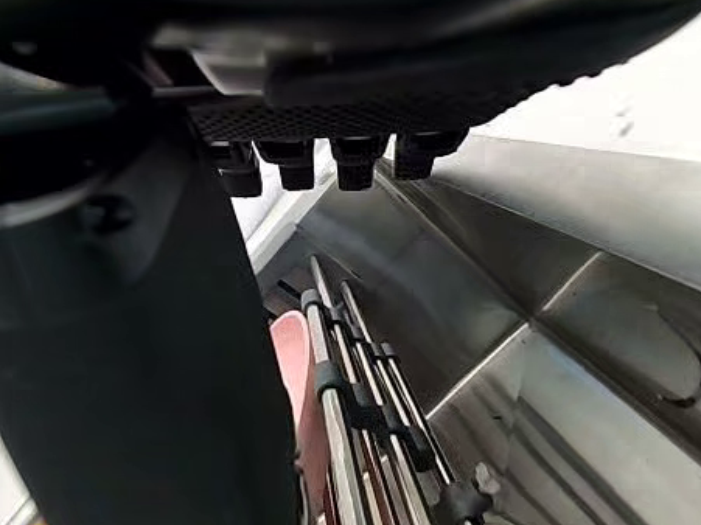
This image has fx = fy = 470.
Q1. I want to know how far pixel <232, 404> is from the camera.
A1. 6.1 centimetres from the camera.

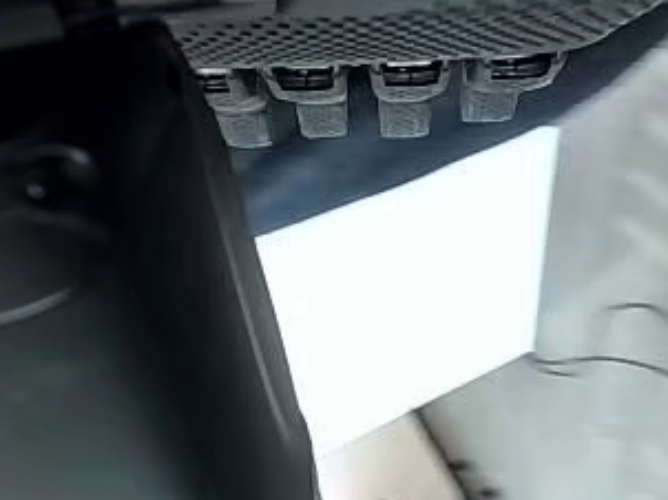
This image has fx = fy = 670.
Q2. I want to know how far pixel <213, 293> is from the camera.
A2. 6.0 centimetres from the camera.

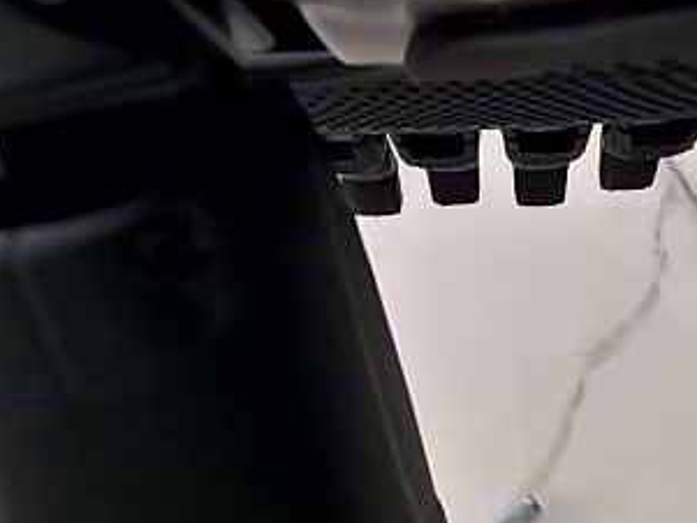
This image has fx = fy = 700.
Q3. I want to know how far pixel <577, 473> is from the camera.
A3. 47.3 centimetres from the camera.

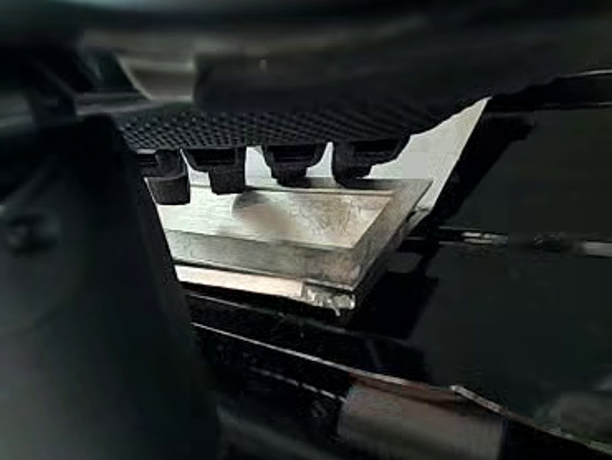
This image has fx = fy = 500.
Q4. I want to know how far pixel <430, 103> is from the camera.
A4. 6.6 centimetres from the camera.

